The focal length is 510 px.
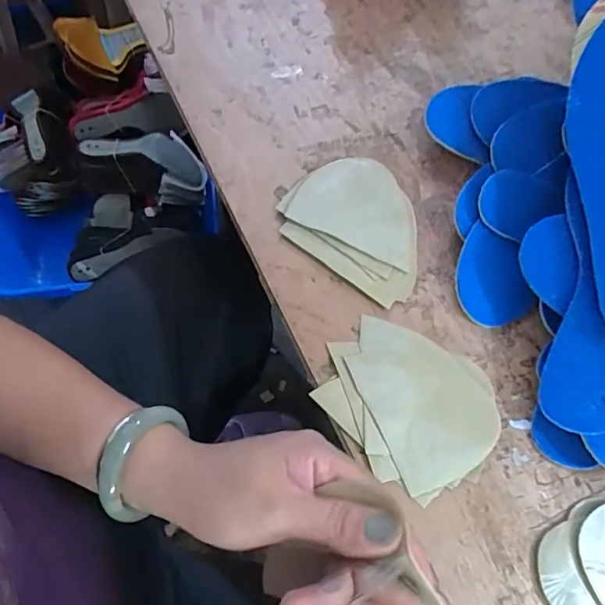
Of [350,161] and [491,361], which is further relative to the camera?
[350,161]

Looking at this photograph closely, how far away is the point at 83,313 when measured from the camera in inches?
20.81

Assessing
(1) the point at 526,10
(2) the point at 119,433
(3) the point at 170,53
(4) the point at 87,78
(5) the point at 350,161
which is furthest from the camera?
(4) the point at 87,78

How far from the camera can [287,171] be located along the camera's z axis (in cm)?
44.5

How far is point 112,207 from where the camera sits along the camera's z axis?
1096 millimetres

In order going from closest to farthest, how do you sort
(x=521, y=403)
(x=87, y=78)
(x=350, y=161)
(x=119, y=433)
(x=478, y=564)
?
(x=119, y=433), (x=478, y=564), (x=521, y=403), (x=350, y=161), (x=87, y=78)

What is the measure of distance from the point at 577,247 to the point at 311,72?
0.283 m

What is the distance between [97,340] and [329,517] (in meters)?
0.386

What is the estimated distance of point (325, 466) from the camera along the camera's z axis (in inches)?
9.61

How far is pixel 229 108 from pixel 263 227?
130 millimetres

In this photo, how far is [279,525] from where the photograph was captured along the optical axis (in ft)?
0.738

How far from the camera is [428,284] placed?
0.411 m

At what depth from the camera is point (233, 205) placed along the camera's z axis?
0.422 m

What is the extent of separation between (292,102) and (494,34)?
0.220 metres

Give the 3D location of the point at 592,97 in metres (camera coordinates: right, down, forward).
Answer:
(0.191, -0.133, 0.377)

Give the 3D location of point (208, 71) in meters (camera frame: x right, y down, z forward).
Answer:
(-0.089, -0.208, 0.489)

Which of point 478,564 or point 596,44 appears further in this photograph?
point 596,44

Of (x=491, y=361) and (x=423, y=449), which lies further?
(x=491, y=361)

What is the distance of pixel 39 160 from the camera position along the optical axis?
111.9 centimetres

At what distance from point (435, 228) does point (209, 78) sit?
24.6 cm

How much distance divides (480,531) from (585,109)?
29.1 centimetres

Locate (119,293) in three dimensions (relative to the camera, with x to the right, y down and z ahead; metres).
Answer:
(-0.198, -0.007, 0.535)

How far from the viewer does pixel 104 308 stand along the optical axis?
0.531 meters
